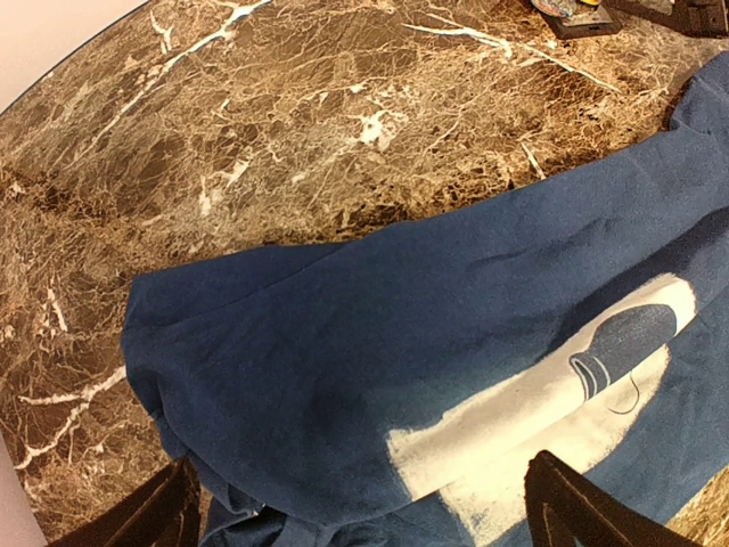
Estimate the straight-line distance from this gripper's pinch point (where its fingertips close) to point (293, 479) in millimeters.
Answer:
60

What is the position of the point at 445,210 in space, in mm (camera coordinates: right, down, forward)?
(53, -38, 223)

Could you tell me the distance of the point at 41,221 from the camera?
249 millimetres

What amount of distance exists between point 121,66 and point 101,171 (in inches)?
4.02

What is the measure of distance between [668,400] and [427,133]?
0.234 m

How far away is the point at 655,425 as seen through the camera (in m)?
0.181

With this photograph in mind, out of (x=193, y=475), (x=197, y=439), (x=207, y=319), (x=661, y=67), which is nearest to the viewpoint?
(x=193, y=475)

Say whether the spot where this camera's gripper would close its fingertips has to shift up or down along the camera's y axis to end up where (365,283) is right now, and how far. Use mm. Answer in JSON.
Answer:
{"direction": "up", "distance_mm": 50}

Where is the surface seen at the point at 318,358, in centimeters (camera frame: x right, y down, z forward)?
(-1.6, 3.7, 17.0)

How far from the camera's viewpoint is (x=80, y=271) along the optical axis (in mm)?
239

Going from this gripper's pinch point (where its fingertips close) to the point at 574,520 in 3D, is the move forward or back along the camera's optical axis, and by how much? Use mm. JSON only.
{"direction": "back", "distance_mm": 27}

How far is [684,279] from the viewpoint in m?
0.167

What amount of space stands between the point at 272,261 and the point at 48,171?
239 mm

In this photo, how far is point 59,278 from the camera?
0.240m

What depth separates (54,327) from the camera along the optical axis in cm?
23.5

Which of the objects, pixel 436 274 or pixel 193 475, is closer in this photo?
pixel 193 475

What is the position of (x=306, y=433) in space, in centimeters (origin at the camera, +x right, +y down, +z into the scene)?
(-2.0, 6.4, 14.9)

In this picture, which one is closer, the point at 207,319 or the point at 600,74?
the point at 207,319

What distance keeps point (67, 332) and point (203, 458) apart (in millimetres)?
174

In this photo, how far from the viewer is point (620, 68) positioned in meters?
0.228

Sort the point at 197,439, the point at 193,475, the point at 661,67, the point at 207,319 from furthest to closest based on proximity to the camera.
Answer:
the point at 661,67
the point at 207,319
the point at 197,439
the point at 193,475

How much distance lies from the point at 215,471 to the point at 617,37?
0.405m

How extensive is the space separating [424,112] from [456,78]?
0.037 metres

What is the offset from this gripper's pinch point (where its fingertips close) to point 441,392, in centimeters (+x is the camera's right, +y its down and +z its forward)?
(3.5, -0.3, 6.9)

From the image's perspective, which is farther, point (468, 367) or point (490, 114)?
point (490, 114)

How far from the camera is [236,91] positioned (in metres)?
0.246

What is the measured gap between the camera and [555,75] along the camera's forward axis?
0.230 metres
